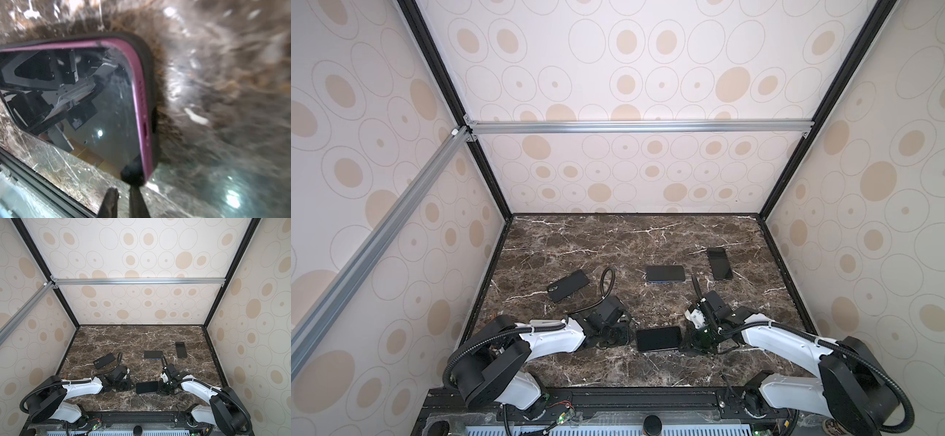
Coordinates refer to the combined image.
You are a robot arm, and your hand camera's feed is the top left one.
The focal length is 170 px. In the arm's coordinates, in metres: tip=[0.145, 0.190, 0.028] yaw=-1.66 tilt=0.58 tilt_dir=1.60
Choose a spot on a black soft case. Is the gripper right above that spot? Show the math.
Black soft case: at (153, 97)
Going straight down, the gripper lands at: (137, 171)
Error right in the picture ≈ 0.007 m
Error up in the picture ≈ 0.054 m
Picture right, in the arm's axes = (cos(yaw), sin(yaw)) = (cos(-1.66), sin(-1.66)) = (-0.089, -0.996)
Picture up, in the arm's axes = (-sin(yaw), cos(yaw)) = (0.996, -0.089)
Move = error right * picture right + error up * picture up = 0.007 * (-0.089, -0.996) + 0.054 * (0.996, -0.089) = (0.053, -0.012) m
Target = tip + move = (0.145, 0.190) + (0.053, -0.012) = (0.198, 0.178) m
Length of the move = sqrt(0.053^2 + (-0.012)^2) = 0.054 m
Lined up (within 0.02 m)? 0.054 >= 0.02, so no
